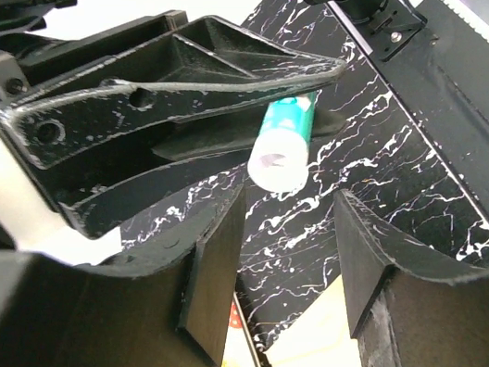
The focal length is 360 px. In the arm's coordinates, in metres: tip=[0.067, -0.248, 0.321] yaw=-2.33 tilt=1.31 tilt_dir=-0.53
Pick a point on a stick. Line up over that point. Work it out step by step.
Stick: pixel (284, 145)
Going straight down, the gripper lands at: (482, 255)
Offset right in the picture ≈ 0.021 m (measured in the arm's xy plane; from this camera angle, the point appears left of the landing spot)
Offset up in the picture ≈ 0.010 m
Picture right, in the arm's axes = (cos(yaw), sin(yaw)) = (cos(-2.33), sin(-2.33)) = (-0.688, -0.725)
Picture up, in the arm's axes = (-sin(yaw), cos(yaw)) = (0.725, -0.688)
Move = offset right × picture right + offset up × picture up = 0.021 × (-0.688, -0.725) + 0.010 × (0.725, -0.688) = (-0.007, -0.022) m
New position = tip + move = (0.067, -0.248) + (-0.007, -0.022) = (0.060, -0.270) m
Length of the move = √((-0.007)² + (-0.022)²) = 0.023 m
Already lined up (within 0.02 m)? 0.023 ≥ 0.02, so no
